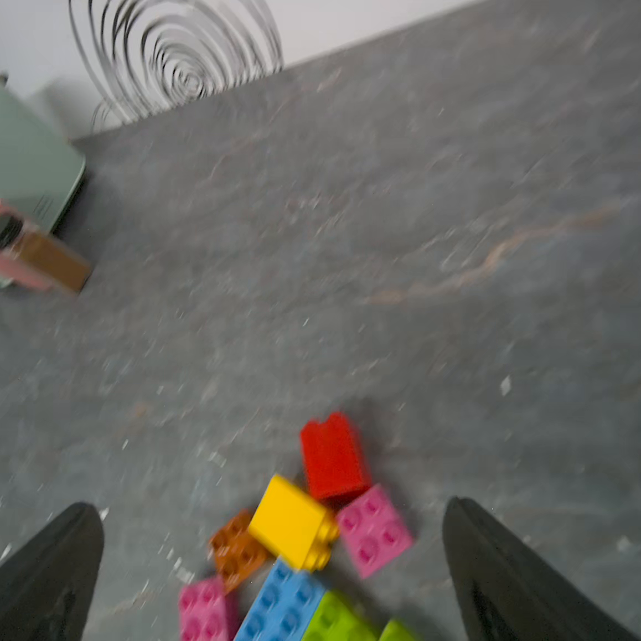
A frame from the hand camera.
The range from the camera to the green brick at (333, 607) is 20.4 centimeters.
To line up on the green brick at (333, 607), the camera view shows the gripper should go down.
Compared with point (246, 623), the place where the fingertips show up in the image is higher.
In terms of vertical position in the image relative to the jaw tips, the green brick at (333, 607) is further down.
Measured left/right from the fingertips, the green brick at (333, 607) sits 3.2 centimeters to the right.
